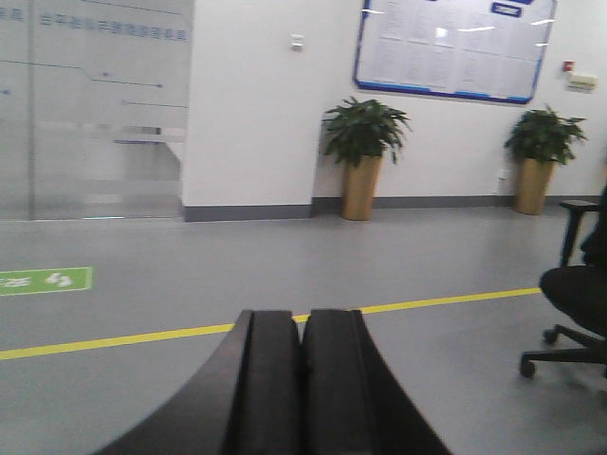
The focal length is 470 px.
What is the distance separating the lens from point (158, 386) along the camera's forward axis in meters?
1.567

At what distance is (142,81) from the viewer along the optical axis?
3.081m

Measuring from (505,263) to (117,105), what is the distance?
2.732m

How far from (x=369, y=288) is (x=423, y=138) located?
2163mm

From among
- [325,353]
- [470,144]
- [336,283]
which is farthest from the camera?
[470,144]

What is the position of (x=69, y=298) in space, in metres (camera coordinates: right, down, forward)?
(-1.015, 0.412, 2.102)

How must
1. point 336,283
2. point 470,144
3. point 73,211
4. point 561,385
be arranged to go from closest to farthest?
point 561,385
point 336,283
point 73,211
point 470,144

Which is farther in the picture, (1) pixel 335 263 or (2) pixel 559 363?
(1) pixel 335 263

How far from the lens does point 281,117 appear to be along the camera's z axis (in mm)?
3484

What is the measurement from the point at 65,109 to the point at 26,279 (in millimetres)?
1212

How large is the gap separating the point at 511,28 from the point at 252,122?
2.563 meters

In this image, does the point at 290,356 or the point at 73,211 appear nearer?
the point at 290,356

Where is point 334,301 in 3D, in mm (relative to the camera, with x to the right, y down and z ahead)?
(194, 470, 2296)

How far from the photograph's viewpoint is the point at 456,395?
167.4 centimetres

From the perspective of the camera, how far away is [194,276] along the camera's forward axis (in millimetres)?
2446

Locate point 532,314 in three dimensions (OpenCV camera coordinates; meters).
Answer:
(1.185, 0.537, 2.341)

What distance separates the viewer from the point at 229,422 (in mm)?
81

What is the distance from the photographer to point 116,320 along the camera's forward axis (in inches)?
76.51

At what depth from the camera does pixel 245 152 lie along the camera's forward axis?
3444 mm

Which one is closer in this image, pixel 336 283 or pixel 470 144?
pixel 336 283

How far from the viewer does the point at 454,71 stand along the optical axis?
4.128 meters

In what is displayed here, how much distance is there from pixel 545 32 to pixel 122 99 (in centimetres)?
379.1

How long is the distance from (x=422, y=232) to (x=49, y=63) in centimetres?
279.5
